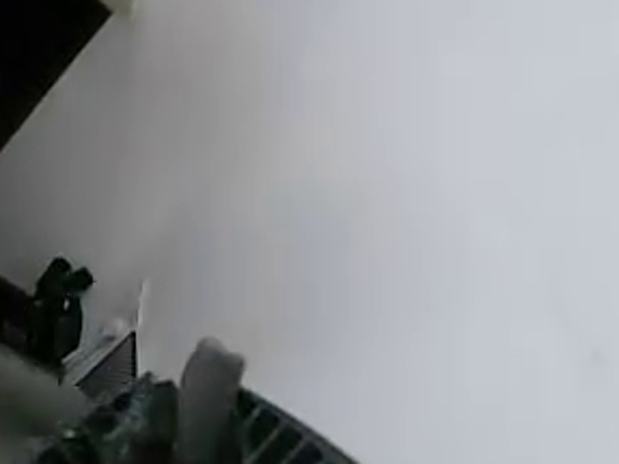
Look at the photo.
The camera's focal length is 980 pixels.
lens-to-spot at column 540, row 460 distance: 66.7 centimetres.
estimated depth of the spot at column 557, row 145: 76.9 centimetres.
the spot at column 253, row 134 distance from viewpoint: 111.4 centimetres.
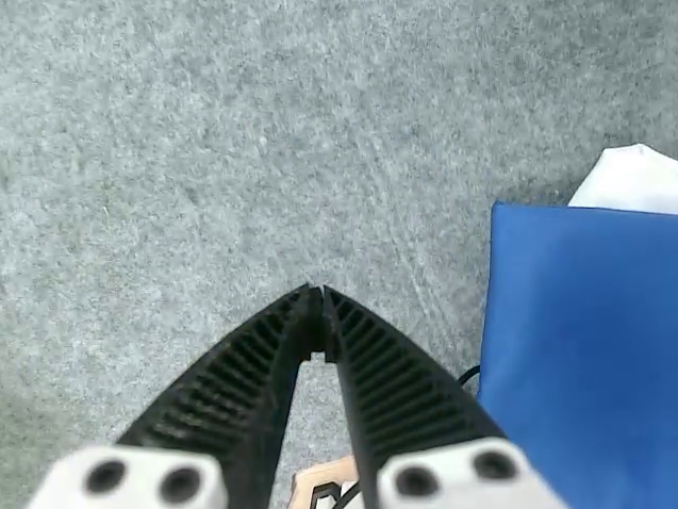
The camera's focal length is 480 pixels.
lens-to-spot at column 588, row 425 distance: 24.7 centimetres.
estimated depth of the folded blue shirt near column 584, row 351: 24.4 centimetres.
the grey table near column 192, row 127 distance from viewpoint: 27.1 centimetres.
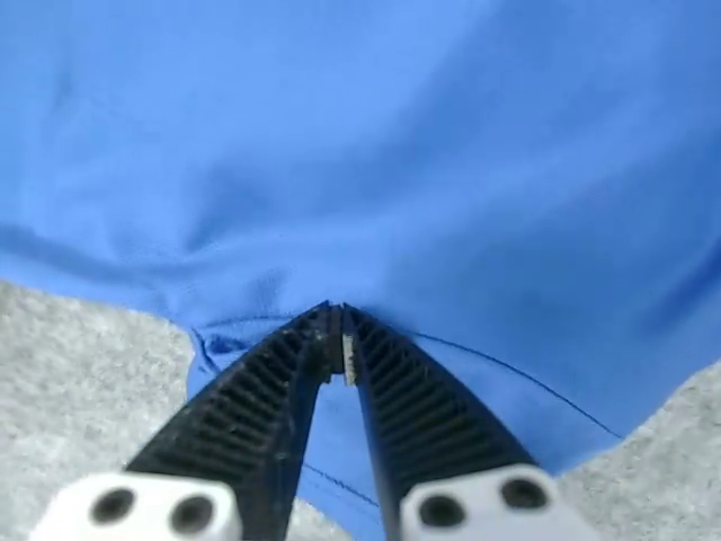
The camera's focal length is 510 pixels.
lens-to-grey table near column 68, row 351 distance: 17.2 centimetres.
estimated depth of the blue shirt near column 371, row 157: 13.7 centimetres.
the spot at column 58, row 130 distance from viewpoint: 13.9 centimetres.
